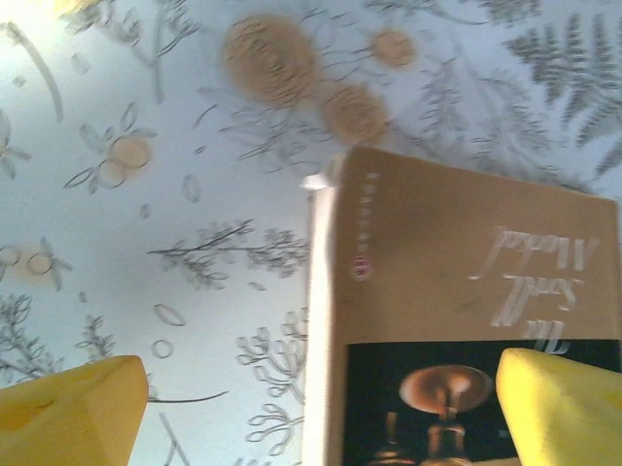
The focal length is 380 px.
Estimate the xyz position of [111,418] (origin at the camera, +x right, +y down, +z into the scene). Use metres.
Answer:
(-0.044, 0.040, 0.080)

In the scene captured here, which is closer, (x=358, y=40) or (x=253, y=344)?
(x=253, y=344)

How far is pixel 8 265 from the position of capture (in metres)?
0.118

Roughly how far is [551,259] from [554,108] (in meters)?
0.085

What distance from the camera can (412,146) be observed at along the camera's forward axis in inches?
6.48

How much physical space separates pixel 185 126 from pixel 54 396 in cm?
9.8

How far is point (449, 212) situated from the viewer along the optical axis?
13.9 cm

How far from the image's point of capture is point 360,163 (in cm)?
12.3

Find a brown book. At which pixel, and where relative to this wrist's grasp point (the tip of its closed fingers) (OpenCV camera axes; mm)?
(457, 263), offset (51, -23, 45)

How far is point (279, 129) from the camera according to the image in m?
0.149

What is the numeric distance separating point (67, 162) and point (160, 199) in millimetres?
32

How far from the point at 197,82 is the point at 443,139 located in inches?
4.20

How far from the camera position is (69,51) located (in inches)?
5.17

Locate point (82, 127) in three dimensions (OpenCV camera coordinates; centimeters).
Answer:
(-8.0, -3.7, 12.9)

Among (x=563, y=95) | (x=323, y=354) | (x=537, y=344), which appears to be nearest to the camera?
(x=323, y=354)

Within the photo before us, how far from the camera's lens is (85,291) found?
0.405 ft

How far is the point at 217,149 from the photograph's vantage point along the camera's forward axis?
0.464 ft

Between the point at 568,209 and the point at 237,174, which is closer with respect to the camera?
the point at 237,174
